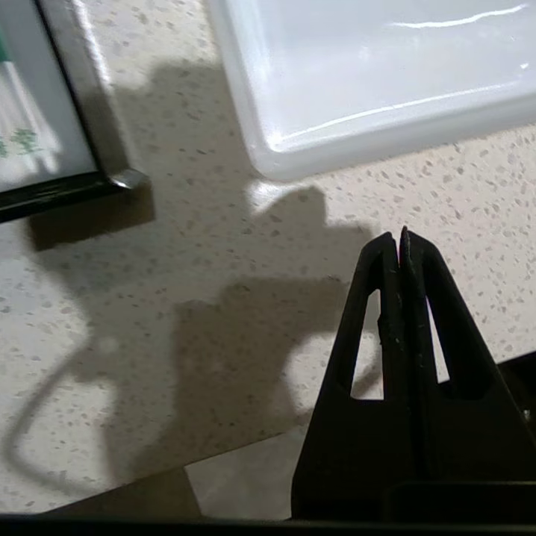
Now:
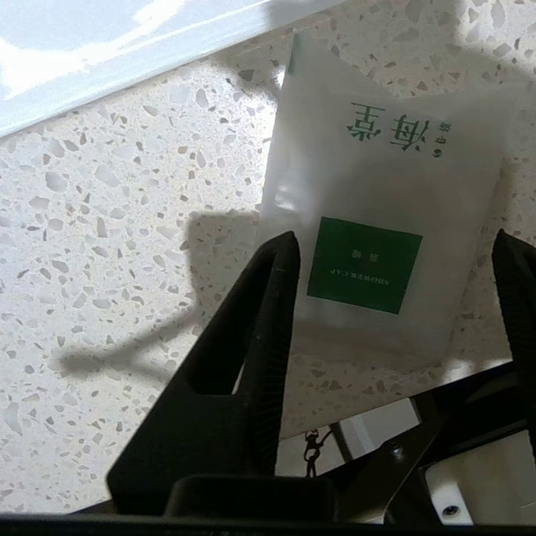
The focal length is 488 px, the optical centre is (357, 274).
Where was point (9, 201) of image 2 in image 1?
[486, 166]
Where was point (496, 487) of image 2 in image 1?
out of view
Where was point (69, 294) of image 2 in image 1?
[493, 226]
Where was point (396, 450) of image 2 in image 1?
[524, 414]
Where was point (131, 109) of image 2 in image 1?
out of view
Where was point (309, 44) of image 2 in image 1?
out of view
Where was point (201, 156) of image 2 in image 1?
out of view
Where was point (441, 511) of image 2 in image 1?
out of view
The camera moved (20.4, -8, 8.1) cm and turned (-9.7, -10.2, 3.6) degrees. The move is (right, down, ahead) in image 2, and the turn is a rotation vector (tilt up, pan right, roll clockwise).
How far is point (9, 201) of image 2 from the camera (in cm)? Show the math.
In image 1: (486, 166)
Lens distortion: small
Corrected for the turn = (486, 166) rotated by (9.7, 10.2, -3.6) degrees = (585, 52)
Parallax in x = 585 - 9 = 576 px
Pixels from centre = 585 - 357 = 228 px
Depth = (focal length * move right - pixels from centre * move ahead) / parallax = (488 * 20.4 - 228 * 8.1) / 576 = (9955.2 - 1846.8) / 576 = 8108.4 / 576 = 14.1 cm
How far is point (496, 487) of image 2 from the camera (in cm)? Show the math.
In image 1: out of view, so can't triangulate
Depth ≈ 28.2 cm
